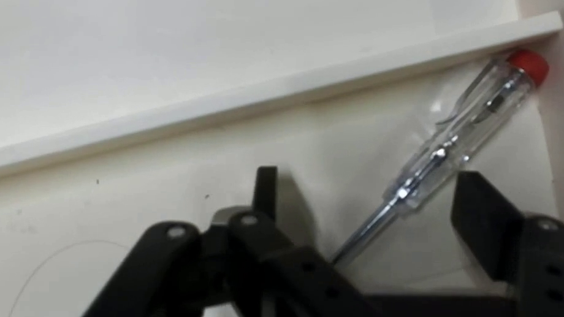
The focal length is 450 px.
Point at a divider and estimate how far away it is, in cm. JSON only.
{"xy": [236, 96], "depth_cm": 16.2}
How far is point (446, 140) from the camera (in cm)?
17.1
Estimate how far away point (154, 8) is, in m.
0.17
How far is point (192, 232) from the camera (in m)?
0.12
